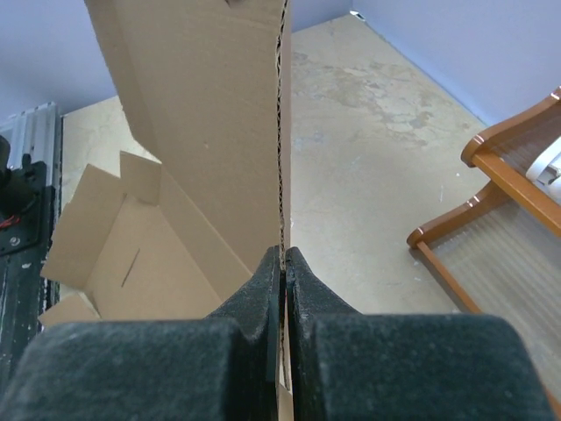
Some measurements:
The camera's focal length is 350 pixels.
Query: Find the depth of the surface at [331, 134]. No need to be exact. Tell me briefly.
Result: 59cm, roughly.
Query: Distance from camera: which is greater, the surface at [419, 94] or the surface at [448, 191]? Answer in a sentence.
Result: The surface at [419, 94] is the farther one.
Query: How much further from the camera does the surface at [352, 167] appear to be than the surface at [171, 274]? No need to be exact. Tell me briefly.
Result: Roughly 18cm farther from the camera.
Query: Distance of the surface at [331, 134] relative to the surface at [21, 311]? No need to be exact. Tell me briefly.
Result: Roughly 54cm in a straight line.
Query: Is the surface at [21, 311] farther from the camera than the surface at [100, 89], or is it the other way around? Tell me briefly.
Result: The surface at [100, 89], I'd say.
